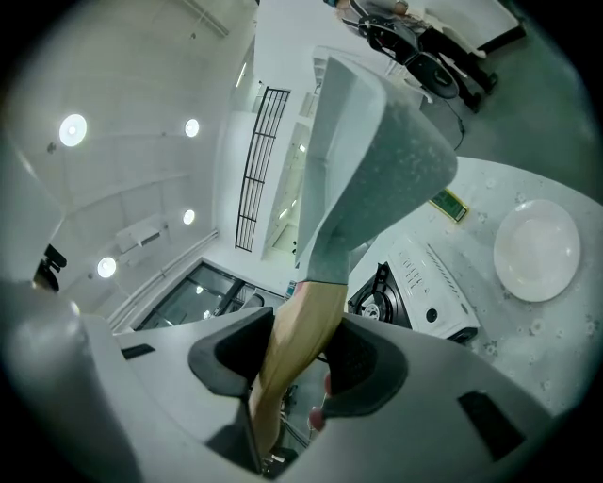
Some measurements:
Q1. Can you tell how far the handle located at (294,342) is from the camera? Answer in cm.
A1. Roughly 8.0 cm

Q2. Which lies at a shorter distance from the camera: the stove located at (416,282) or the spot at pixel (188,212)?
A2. The stove located at (416,282)

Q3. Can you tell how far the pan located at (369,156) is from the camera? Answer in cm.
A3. Roughly 7.3 cm

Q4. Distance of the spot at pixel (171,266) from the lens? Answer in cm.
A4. Roughly 388.1 cm

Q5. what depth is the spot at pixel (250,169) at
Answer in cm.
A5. Roughly 440.7 cm

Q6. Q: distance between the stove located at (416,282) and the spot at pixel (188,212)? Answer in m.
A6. Roughly 5.599 m

